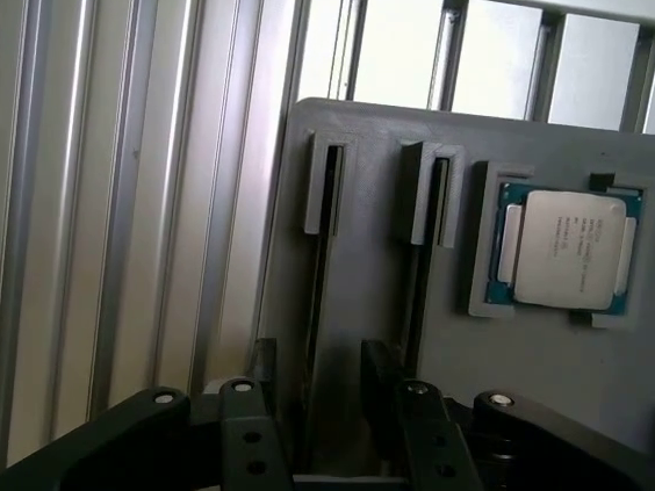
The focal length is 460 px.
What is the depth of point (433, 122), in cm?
17.5
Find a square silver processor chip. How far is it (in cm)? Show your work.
Position in the image: (574, 229)
Edge pixels: (561, 307), (578, 193)
Size in the image = √((578 - 561)² + (307 - 193)²) = 115 px
True size ≈ 4.2 cm
Depth = focal length × true size / size in the image = 460 × 4.2 / 115 = 16.8 cm
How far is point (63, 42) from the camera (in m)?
0.18
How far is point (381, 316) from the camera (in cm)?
17.9
